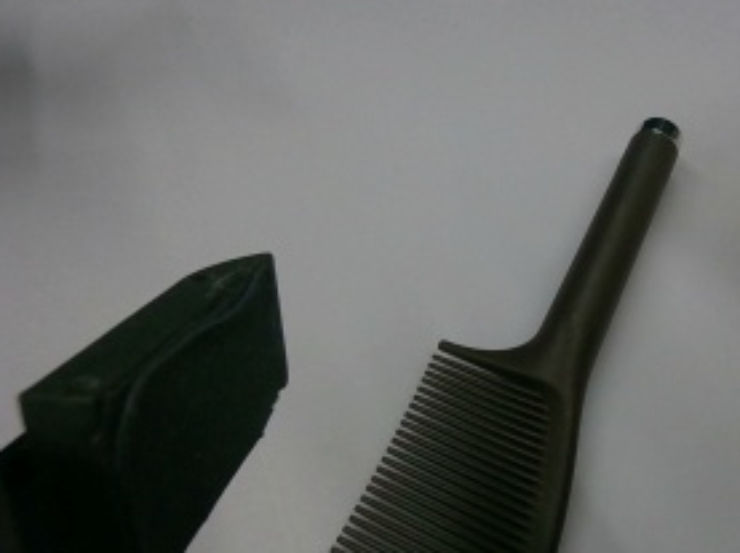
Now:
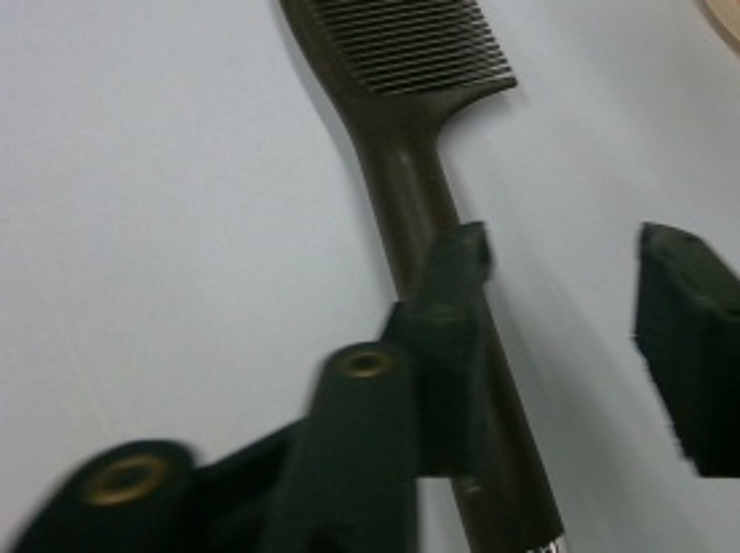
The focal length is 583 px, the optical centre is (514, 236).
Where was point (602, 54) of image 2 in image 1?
[719, 272]
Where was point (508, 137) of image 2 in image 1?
[648, 338]
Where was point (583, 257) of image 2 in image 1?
[727, 443]
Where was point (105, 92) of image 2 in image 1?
[325, 299]
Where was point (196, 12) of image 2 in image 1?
[396, 241]
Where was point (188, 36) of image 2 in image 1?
[389, 258]
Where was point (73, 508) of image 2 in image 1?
on the gripper
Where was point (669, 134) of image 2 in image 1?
out of view
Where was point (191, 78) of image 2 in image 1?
[390, 289]
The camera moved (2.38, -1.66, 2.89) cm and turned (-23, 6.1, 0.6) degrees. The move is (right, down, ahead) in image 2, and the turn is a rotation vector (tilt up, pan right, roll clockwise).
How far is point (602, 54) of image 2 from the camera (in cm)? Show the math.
Same point in image 1: (719, 272)
Lens distortion: small
Corrected for the turn = (719, 272) rotated by (23, -6.1, -0.6) degrees = (660, 31)
Parallax in x = 660 - 602 = 58 px
Pixels from centre = 660 - 514 = 146 px
Depth = (focal length * move right - pixels from centre * move ahead) / parallax = (583 * 2.38 - 146 * 2.89) / 58 = (1387.54 - 421.94) / 58 = 965.6 / 58 = 16.6 cm
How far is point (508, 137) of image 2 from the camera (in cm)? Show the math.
Same point in image 1: (648, 338)
Lens distortion: small
Corrected for the turn = (648, 338) rotated by (23, -6.1, -0.6) degrees = (584, 100)
Parallax in x = 584 - 508 = 76 px
Pixels from centre = 584 - 514 = 70 px
Depth = (focal length * move right - pixels from centre * move ahead) / parallax = (583 * 2.38 - 70 * 2.89) / 76 = (1387.54 - 202.3) / 76 = 1185.24 / 76 = 15.6 cm
